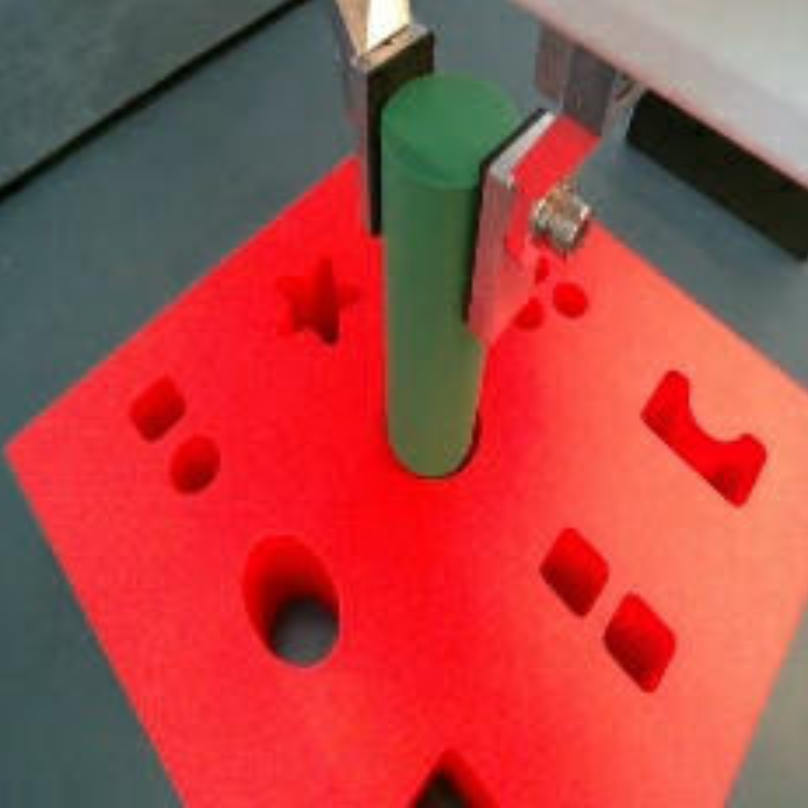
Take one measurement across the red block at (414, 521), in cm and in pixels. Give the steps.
Actual size ≈ 26.9 cm
Endpoints: (36, 422), (797, 623)
Size in the image = √((797 − 36)² + (623 − 422)²) = 787 px
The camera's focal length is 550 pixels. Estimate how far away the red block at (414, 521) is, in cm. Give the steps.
Distance from the camera = focal length × actual size / size in the image = 550 × 26.9 / 787 = 18.8 cm
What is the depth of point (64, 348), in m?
0.278
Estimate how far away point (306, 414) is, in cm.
20.5
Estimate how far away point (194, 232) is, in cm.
31.5
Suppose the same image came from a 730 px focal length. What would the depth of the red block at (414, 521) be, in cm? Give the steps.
Distance from the camera = focal length × actual size / size in the image = 730 × 26.9 / 787 = 25.0 cm
